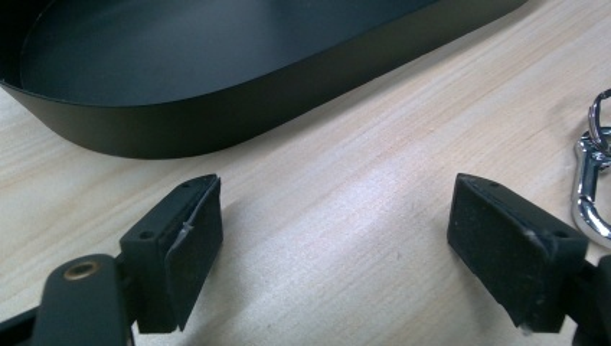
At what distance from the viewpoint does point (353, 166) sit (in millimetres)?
117

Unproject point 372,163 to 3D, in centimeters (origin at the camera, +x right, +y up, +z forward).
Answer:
(2.5, 0.4, 11.8)

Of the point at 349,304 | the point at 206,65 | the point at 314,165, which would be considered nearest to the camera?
the point at 349,304

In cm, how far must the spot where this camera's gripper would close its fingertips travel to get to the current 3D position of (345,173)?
0.9

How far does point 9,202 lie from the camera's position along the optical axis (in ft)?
0.360

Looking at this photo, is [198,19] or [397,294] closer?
[397,294]

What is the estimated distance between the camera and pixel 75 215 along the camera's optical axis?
0.108 meters

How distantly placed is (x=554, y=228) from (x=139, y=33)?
175 millimetres

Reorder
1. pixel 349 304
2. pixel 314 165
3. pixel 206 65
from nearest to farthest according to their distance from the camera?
pixel 349 304
pixel 314 165
pixel 206 65

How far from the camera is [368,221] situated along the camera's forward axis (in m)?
0.107

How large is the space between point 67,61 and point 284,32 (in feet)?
0.330

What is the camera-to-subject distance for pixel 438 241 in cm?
10.4

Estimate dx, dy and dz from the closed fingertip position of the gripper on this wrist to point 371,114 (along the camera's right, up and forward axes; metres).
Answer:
(0.017, 0.032, 0.015)

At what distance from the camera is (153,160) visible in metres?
0.118

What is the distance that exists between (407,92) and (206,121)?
84 millimetres

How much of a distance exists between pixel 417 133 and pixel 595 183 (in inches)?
2.50

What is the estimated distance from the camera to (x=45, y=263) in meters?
0.100

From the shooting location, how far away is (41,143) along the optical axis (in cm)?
12.1

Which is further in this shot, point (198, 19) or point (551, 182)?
point (198, 19)

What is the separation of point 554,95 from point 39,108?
19.6cm

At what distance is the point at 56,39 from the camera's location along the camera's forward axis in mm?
148

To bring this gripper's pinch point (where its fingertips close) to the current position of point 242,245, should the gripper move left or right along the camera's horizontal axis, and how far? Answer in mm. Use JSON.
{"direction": "left", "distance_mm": 30}

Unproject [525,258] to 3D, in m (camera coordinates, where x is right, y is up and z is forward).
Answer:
(0.045, -0.017, 0.063)

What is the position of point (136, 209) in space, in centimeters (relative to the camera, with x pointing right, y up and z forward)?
(-5.9, -1.3, 10.9)

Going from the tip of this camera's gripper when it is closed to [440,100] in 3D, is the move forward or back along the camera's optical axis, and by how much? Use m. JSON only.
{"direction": "forward", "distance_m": 0.019}
